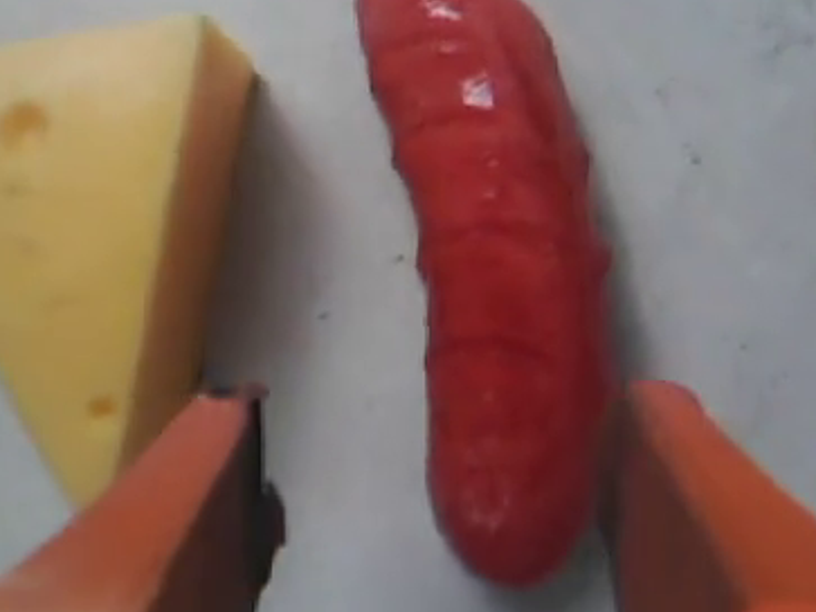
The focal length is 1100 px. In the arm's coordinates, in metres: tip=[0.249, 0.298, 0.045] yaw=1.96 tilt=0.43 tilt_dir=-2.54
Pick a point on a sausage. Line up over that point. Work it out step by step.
Sausage: pixel (484, 286)
Going straight down, the gripper lands at: (458, 419)
Offset right in the picture: about 0.003 m
Offset up in the picture: about 0.018 m
Picture right, in the arm's axes = (cos(yaw), sin(yaw)) = (cos(1.96), sin(1.96)) = (-0.379, 0.925)
Picture up, in the arm's axes = (-sin(yaw), cos(yaw)) = (-0.925, -0.379)
Move = offset right * picture right + offset up * picture up = 0.003 * (-0.379, 0.925) + 0.018 * (-0.925, -0.379) = (-0.018, -0.004) m
Target = tip + move = (0.249, 0.298) + (-0.018, -0.004) = (0.231, 0.294) m
Length of the move = sqrt((-0.018)^2 + (-0.004)^2) = 0.018 m
Lined up before the move (within 0.02 m)? 0.018 < 0.02, so yes
